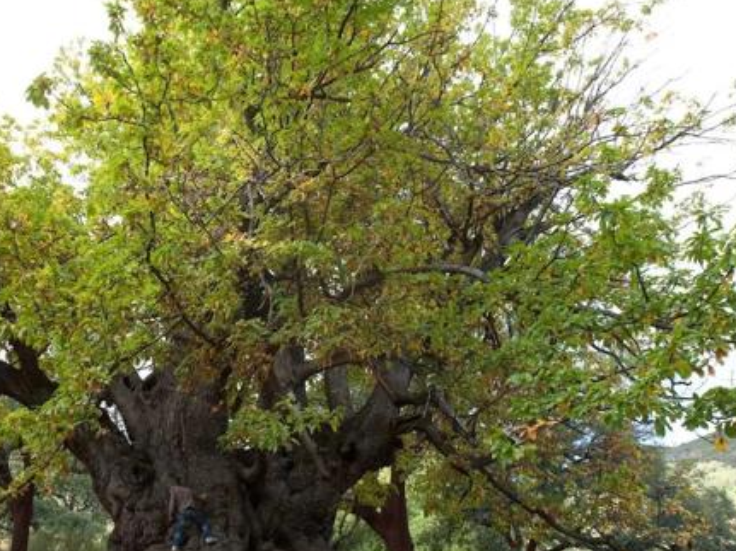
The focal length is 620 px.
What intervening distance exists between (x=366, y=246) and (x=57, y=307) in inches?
149

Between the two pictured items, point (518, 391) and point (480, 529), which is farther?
point (480, 529)

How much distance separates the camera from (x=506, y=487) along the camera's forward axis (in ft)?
35.4

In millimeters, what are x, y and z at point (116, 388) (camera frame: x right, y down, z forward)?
(-4465, 2007, 10522)

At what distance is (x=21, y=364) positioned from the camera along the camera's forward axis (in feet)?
33.4

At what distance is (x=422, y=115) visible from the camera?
8.38m

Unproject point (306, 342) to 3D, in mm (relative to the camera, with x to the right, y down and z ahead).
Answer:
(-861, 921, 8461)

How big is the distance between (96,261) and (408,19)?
639 centimetres

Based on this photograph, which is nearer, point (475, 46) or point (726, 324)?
point (726, 324)

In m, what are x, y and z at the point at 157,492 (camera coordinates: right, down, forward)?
(-3.40, 3.51, 9.62)

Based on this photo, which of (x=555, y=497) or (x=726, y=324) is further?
(x=555, y=497)

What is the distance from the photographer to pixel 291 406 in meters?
7.58

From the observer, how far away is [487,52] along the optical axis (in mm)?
10765

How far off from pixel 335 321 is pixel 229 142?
2.39 meters

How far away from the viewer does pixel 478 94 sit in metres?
9.87

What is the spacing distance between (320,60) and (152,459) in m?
7.47

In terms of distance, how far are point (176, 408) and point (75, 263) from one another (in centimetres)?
420

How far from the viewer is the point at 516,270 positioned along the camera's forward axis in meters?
7.64

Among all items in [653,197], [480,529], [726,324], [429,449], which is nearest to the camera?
[726,324]

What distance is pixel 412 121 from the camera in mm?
8208

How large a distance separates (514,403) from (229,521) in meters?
5.56

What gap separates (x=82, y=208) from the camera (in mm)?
9677

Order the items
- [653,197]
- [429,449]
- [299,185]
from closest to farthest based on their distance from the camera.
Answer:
[299,185] → [653,197] → [429,449]
